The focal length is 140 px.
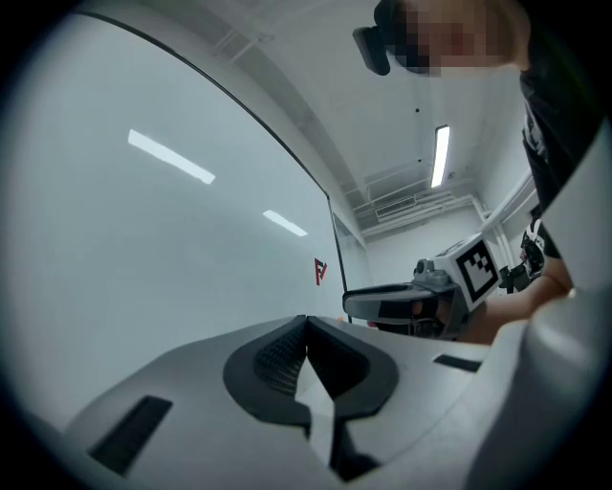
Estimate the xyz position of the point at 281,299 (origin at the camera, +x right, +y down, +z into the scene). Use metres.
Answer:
(-0.034, 0.074, 0.190)

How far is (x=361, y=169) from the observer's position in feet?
7.91

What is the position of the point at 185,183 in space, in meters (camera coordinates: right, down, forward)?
(-0.124, -0.063, 0.116)

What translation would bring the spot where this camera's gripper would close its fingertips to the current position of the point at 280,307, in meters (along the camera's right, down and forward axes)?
(-0.042, 0.031, 0.073)

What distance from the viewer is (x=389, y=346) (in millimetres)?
53

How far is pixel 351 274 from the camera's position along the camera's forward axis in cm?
195.9

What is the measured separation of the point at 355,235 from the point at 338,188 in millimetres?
1013

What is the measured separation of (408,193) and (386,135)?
5.514ft

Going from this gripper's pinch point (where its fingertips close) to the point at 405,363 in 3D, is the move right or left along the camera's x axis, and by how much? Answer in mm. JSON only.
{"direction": "right", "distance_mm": 31}

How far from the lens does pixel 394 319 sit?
0.13 metres

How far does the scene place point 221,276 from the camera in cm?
12.9

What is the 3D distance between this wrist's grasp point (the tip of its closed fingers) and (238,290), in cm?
8.5

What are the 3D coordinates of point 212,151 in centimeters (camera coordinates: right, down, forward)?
(-12.4, -12.4, 15.2)

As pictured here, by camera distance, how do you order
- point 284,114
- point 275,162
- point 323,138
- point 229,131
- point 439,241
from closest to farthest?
point 229,131 < point 275,162 < point 284,114 < point 323,138 < point 439,241

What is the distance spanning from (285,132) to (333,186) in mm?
1256

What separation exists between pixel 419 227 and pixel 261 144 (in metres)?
4.01

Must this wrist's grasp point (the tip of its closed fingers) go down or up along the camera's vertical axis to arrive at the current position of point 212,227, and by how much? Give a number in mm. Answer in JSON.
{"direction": "up", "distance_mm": 72}

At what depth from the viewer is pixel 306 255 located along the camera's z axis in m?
0.28

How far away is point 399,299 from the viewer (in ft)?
0.44

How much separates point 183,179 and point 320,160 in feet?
8.54

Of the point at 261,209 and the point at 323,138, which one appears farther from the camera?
the point at 323,138

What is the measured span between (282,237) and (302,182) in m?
0.22

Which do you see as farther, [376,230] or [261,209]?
[376,230]

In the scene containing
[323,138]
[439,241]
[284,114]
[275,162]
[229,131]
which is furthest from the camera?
[439,241]

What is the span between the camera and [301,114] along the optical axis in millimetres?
1596

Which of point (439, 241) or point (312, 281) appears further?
point (439, 241)

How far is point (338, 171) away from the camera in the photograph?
2540 millimetres
